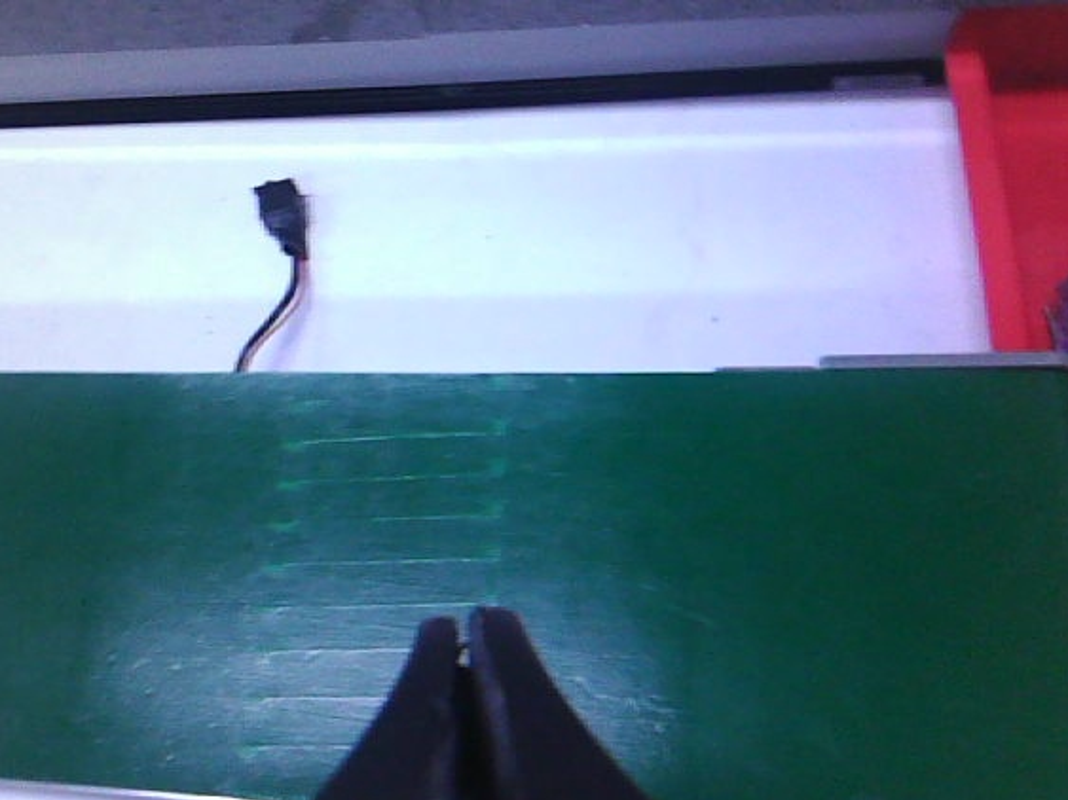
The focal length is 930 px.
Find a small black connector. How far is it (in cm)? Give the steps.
Pixel: (283, 207)
Opposite edges: (276, 181), (291, 256)
Apparent size = sqrt((291 - 276)^2 + (256 - 181)^2) = 76 px
Real size ≈ 3.7 cm
Distance = focal length * real size / apparent size = 930 * 3.7 / 76 = 45.3 cm
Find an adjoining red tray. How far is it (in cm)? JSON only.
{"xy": [1012, 57], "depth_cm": 39.4}
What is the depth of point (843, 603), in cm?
27.8
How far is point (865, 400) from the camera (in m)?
0.299
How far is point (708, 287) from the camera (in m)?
0.402
